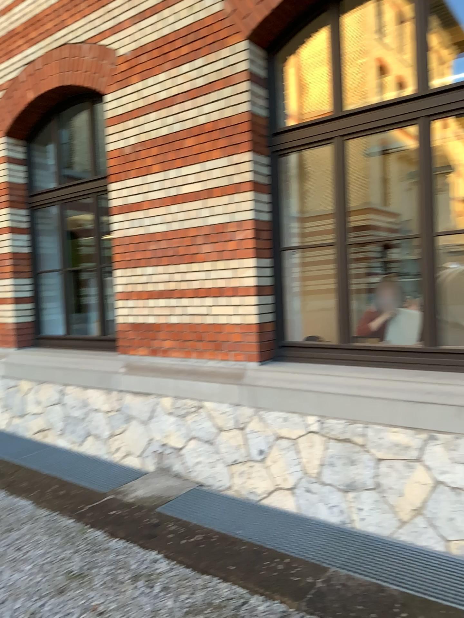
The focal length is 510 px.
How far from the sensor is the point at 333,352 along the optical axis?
366 centimetres

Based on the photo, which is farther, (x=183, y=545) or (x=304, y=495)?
(x=304, y=495)

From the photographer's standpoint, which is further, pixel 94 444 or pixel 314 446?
pixel 94 444

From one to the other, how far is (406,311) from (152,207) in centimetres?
222

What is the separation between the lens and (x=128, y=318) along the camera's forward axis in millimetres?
4629

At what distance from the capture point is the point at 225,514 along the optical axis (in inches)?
135

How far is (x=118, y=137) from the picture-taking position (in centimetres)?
457

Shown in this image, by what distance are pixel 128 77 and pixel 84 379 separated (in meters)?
2.78

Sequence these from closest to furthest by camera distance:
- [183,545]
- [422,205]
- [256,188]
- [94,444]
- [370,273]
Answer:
[183,545] → [422,205] → [256,188] → [370,273] → [94,444]

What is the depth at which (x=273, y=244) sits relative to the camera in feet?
12.8

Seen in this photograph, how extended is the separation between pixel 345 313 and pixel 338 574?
1664 mm

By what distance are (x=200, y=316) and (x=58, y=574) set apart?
6.61 ft

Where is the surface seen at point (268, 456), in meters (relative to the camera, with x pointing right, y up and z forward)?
(0.26, -1.09, 3.63)

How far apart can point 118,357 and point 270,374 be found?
165cm

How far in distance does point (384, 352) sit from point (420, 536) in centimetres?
116

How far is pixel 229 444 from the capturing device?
3846 millimetres

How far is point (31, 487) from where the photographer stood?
154 inches

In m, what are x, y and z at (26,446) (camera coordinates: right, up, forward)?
(-1.90, -1.35, 4.77)

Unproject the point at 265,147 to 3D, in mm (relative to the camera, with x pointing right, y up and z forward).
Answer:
(262, 1166, 3852)

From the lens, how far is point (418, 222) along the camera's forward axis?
3.31 m

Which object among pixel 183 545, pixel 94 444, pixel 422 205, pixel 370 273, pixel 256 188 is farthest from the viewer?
pixel 94 444

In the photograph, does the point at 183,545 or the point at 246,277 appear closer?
the point at 183,545

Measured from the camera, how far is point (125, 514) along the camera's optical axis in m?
3.48
